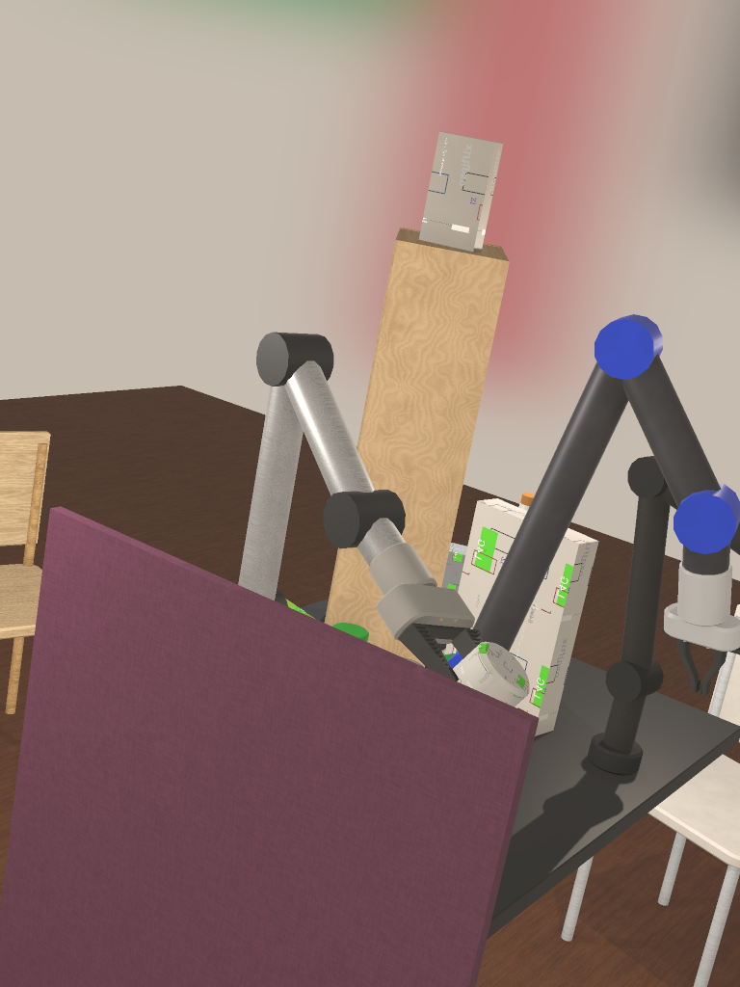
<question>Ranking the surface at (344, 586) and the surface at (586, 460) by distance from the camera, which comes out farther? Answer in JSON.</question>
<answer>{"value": "surface at (344, 586)"}</answer>
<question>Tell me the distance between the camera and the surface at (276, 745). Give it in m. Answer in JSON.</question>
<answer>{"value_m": 1.72}</answer>
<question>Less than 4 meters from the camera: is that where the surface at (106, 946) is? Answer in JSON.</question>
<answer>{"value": true}</answer>
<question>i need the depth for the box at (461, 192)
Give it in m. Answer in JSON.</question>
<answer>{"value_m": 2.10}</answer>
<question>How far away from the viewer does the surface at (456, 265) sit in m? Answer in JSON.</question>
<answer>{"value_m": 2.07}</answer>
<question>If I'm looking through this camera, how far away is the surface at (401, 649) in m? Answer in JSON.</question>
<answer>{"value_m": 2.24}</answer>
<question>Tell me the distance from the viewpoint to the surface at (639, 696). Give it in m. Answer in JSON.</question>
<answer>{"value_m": 2.02}</answer>
